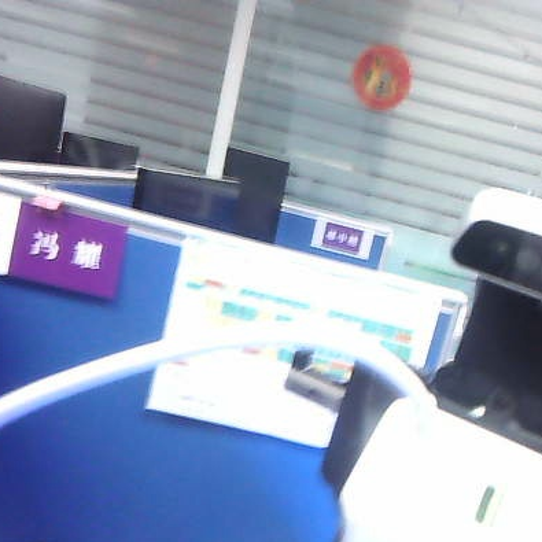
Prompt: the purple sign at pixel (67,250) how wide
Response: Somewhere near 10.6cm.

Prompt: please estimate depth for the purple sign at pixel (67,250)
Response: Depth: 63.4cm.

